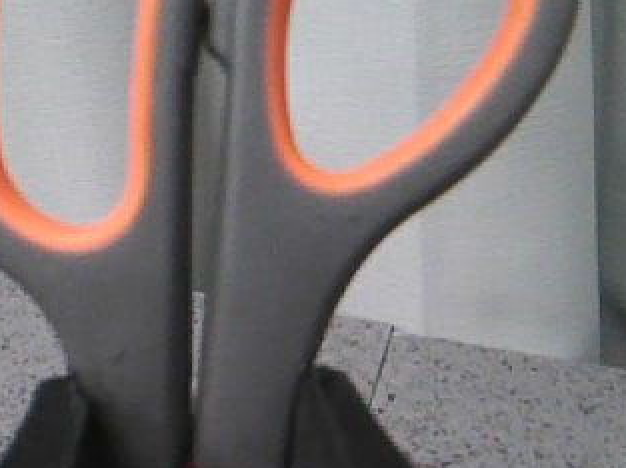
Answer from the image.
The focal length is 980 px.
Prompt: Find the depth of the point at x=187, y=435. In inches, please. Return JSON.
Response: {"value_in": 4.7}

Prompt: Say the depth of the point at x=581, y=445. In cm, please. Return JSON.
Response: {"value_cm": 31.9}

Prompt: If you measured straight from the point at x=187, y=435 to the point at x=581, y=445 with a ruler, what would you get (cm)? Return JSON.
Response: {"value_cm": 22.5}

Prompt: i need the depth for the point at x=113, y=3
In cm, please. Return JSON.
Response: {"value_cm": 35.0}

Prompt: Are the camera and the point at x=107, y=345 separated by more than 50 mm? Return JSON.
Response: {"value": true}

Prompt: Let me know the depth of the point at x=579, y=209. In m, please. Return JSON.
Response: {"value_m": 0.344}

